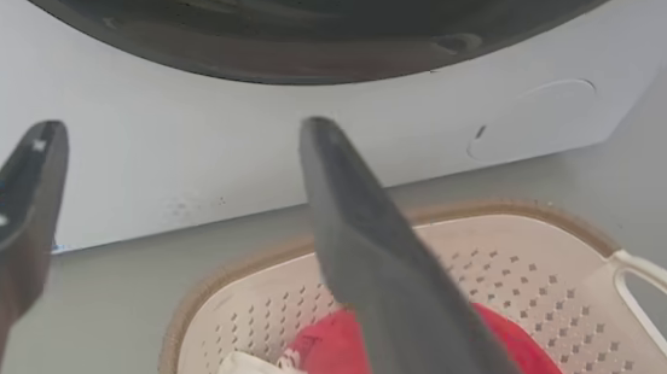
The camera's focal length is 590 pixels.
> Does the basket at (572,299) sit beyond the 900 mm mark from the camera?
no
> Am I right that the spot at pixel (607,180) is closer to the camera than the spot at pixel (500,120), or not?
no
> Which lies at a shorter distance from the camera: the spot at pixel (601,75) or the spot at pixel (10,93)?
The spot at pixel (10,93) is nearer the lens.
